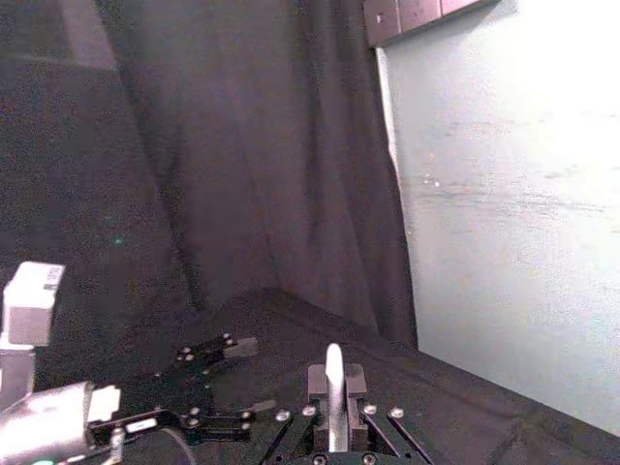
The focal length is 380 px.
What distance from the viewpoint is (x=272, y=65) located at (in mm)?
703

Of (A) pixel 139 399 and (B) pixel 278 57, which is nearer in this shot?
(A) pixel 139 399

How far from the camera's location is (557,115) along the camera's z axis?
0.560m

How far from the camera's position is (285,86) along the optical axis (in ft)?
2.348

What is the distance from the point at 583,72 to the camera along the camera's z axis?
51.9 cm

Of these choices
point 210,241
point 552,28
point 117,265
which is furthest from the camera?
point 210,241

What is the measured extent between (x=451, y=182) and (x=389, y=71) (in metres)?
0.256

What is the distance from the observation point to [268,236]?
31.18 inches

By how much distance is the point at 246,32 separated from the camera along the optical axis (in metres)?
0.681

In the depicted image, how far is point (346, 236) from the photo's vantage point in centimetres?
82.5

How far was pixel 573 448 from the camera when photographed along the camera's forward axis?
358 mm

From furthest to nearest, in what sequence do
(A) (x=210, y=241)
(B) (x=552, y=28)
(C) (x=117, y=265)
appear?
1. (A) (x=210, y=241)
2. (C) (x=117, y=265)
3. (B) (x=552, y=28)

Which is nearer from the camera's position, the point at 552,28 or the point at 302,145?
the point at 552,28

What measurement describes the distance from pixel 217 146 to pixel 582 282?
0.661 m

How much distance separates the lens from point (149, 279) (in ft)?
2.280

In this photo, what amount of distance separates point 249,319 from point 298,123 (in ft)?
1.254

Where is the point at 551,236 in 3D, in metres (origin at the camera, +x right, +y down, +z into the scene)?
(0.395, 0.007, 0.618)

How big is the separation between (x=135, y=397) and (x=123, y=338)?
425 millimetres

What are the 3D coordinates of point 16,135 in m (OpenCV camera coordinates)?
(-0.441, -0.147, 0.569)

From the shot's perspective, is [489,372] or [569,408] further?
[489,372]

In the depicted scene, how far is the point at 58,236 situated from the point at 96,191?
9.4 centimetres

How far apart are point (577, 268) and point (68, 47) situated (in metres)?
0.870

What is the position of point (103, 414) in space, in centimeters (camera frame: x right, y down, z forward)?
(-16.6, 14.6, 30.4)
